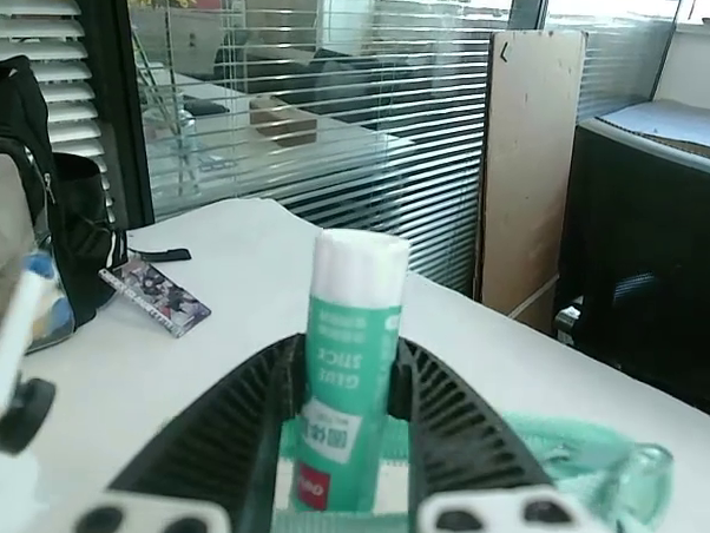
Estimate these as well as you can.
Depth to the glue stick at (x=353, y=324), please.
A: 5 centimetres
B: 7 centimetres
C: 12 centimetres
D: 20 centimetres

C: 12 centimetres

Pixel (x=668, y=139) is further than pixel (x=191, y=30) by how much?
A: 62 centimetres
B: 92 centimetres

A: 62 centimetres

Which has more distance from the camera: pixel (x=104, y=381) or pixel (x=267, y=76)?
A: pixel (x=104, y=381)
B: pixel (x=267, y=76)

B: pixel (x=267, y=76)

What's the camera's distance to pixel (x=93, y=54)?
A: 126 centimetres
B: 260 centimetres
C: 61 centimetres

C: 61 centimetres

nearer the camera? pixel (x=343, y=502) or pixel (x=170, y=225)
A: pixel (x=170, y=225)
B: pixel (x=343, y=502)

B: pixel (x=343, y=502)

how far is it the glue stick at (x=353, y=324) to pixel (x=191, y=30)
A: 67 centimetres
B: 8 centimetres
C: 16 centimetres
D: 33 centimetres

A: 67 centimetres

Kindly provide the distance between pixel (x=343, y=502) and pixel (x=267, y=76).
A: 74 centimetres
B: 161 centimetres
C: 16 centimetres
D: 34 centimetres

A: 74 centimetres

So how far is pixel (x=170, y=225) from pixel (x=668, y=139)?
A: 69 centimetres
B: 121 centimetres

B: 121 centimetres

